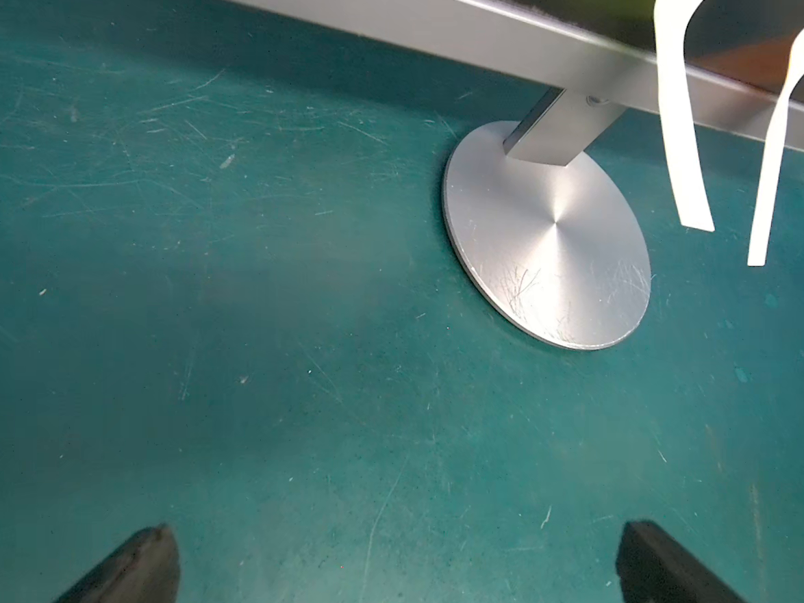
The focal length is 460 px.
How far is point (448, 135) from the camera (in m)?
0.371
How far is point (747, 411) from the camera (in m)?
0.377
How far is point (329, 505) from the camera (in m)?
0.234
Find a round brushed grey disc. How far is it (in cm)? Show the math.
Pixel: (544, 231)
Opposite edges: (463, 139), (630, 332)
Apparent size = sqrt((630 - 463)^2 + (332 - 139)^2) = 255 px
Actual size ≈ 18.7 cm
Distance = focal length * actual size / apparent size = 460 * 18.7 / 255 = 33.7 cm
